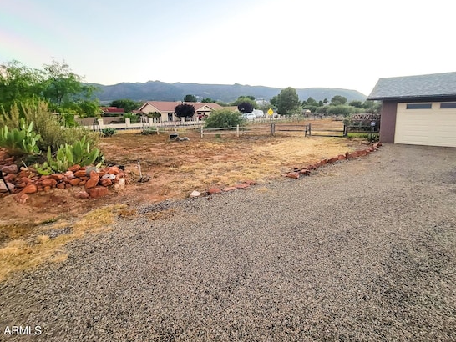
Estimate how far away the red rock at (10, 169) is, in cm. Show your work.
Edge pixels: (1, 169), (18, 168)
Actual size ≈ 38.5 cm
Size in the image = √((18 - 1)² + (169 - 168)²) = 17 px
Focal length ≈ 210 px
Distance = focal length × actual size / size in the image = 210 × 38.5 / 17 = 475.6 cm
